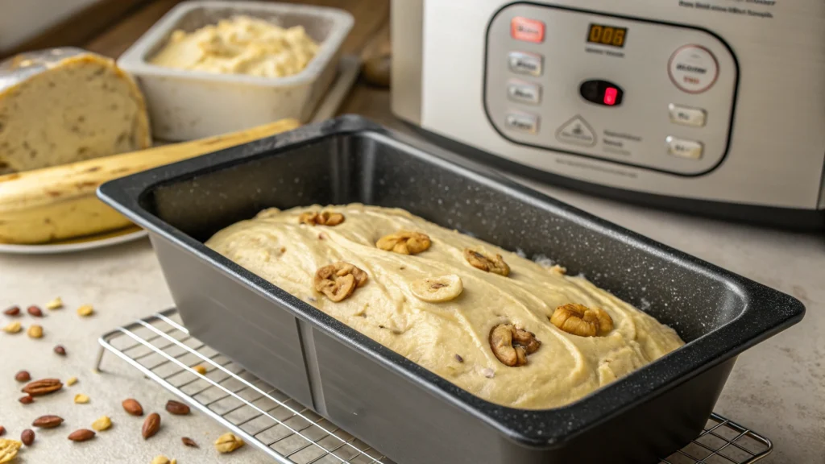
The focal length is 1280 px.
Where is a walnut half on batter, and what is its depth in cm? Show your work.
Position in the image: (339, 279)
Edge pixels: (315, 284), (367, 275)
Span in the image = sqrt((367 - 315)^2 + (284 - 275)^2) = 53 px
Real span: about 2.3 cm
Distance = focal length * real span / span in the image = 1280 * 2.3 / 53 = 55.5 cm
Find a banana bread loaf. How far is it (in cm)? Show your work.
Position in the image: (450, 300)
Edge pixels: (216, 234), (678, 345)
Span in the image = sqrt((678 - 216)^2 + (345 - 234)^2) = 475 px
Real span: about 20.2 cm
Distance = focal length * real span / span in the image = 1280 * 20.2 / 475 = 54.4 cm
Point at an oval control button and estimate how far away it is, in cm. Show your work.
Position in the image: (693, 68)
Edge pixels: (670, 60), (718, 76)
Span in the image = sqrt((718 - 670)^2 + (76 - 60)^2) = 51 px
Real span: about 2.5 cm
Distance = focal length * real span / span in the image = 1280 * 2.5 / 51 = 62.7 cm
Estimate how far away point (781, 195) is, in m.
0.666
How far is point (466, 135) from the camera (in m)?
0.741
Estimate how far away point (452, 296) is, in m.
0.535
